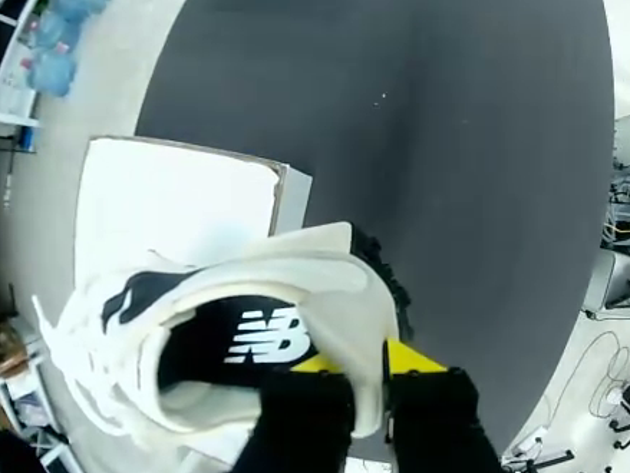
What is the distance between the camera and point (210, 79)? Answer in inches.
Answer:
~14.2 inches
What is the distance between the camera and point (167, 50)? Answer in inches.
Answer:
~14.7 inches
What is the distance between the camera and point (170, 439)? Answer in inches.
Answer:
~4.2 inches
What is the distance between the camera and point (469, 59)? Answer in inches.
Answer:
~11.7 inches
